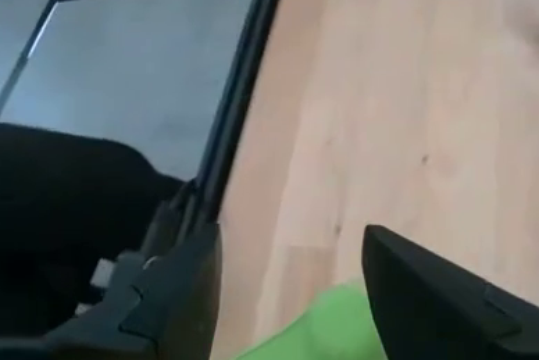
On which side, left or right, of the fingers is the green cup seen at column 310, row 348? Answer in JSON.
Answer:
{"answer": "right"}
wrist view, fingers at the green cup seen at column 310, row 348, up or down? Answer in JSON.
Answer:
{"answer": "down"}
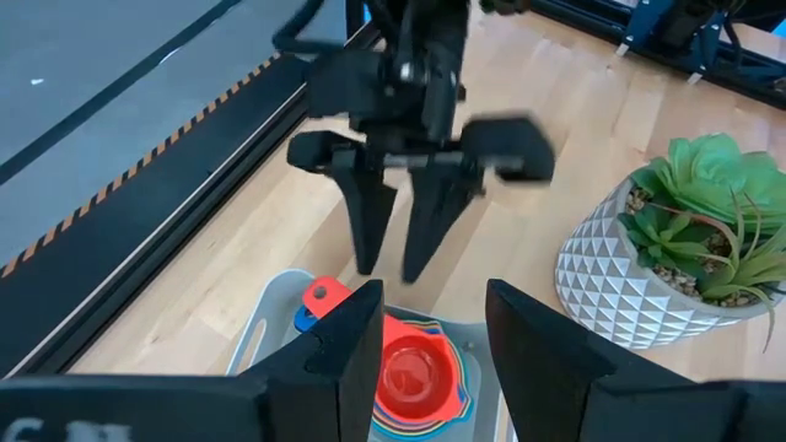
wrist view, fingers at the red cup seen at column 412, row 376, up or down? Answer in JSON.
Answer:
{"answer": "down"}
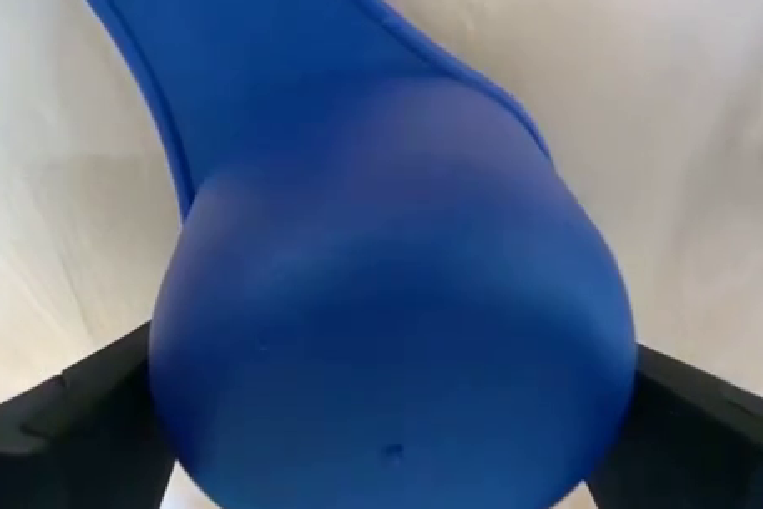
wrist view, fingers at the upturned purple-blue cup seen at column 384, row 297, up or down? Answer in JSON.
Answer:
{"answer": "up"}
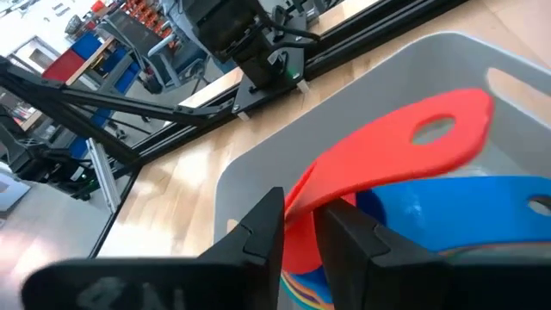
wrist view, fingers at the blue cup seen at column 465, row 211, up or down? Answer in JSON.
Answer:
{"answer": "down"}
